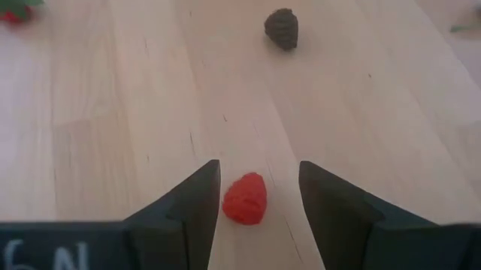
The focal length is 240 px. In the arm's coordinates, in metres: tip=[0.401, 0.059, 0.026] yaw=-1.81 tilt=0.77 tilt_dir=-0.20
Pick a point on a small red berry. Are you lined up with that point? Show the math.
Small red berry: pixel (246, 199)
Spot straight below the gripper: (261, 185)
Error right in the picture ≈ -0.009 m
Error up in the picture ≈ -0.007 m
Picture right, in the arm's axes = (cos(yaw), sin(yaw)) = (cos(-1.81), sin(-1.81)) = (-0.237, -0.972)
Picture up, in the arm's axes = (-sin(yaw), cos(yaw)) = (0.972, -0.237)
Move = error right · picture right + error up · picture up = -0.009 · (-0.237, -0.972) + (-0.007) · (0.972, -0.237) = (-0.005, 0.010) m
Target = tip + move = (0.401, 0.059) + (-0.005, 0.010) = (0.396, 0.069) m
Distance to move = √((-0.005)² + 0.010²) = 0.011 m
Lined up (within 0.02 m)? 0.011 < 0.02, so yes
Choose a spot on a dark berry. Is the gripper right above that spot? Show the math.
Dark berry: pixel (282, 28)
Spot straight below the gripper: (261, 185)
Error right in the picture ≈ 0.016 m
Error up in the picture ≈ 0.107 m
Picture right, in the arm's axes = (cos(yaw), sin(yaw)) = (cos(-1.81), sin(-1.81)) = (-0.237, -0.972)
Picture up, in the arm's axes = (-sin(yaw), cos(yaw)) = (0.972, -0.237)
Move = error right · picture right + error up · picture up = 0.016 · (-0.237, -0.972) + 0.107 · (0.972, -0.237) = (0.100, -0.041) m
Target = tip + move = (0.401, 0.059) + (0.100, -0.041) = (0.501, 0.018) m
Distance to move = √(0.100² + (-0.041)²) = 0.108 m
Lined up (within 0.02 m)? 0.108 ≥ 0.02, so no
